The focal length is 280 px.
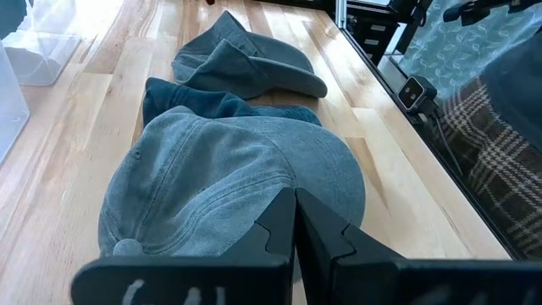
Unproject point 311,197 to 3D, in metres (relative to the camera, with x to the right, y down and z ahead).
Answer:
(0.013, 0.015, 0.095)

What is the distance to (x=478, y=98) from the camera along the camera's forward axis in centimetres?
40.6

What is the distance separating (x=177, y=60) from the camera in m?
0.387

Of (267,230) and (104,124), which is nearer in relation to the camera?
(267,230)

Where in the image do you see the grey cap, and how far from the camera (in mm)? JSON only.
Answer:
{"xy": [220, 186], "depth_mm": 195}

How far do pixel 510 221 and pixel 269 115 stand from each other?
1.186 feet

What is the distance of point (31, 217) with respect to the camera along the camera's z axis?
232 millimetres

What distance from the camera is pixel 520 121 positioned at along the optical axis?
36.3cm

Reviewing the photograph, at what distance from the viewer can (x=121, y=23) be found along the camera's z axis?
1.593 ft

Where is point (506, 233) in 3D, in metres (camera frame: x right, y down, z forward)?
(0.281, 0.095, 0.327)

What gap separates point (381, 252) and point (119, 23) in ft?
1.896

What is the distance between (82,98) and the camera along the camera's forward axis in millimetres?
339

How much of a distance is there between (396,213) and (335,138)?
12.0cm

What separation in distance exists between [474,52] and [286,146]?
1811 millimetres

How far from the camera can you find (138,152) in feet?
0.686

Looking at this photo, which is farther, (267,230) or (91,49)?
(91,49)

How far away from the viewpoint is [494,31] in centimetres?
144.3
